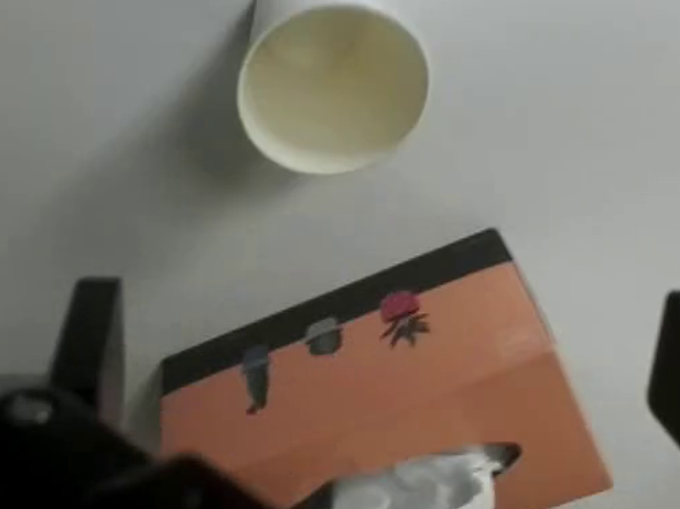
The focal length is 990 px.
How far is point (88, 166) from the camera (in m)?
0.592
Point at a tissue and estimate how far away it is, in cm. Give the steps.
Pixel: (411, 497)
Edge pixels: (306, 504), (493, 486)
Apparent size = sqrt((493 - 306)^2 + (504 - 486)^2) = 188 px
Physical size: about 10.7 cm
Distance from the camera = focal length * physical size / apparent size = 990 * 10.7 / 188 = 56.3 cm
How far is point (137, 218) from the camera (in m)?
0.612
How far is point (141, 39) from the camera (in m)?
0.551
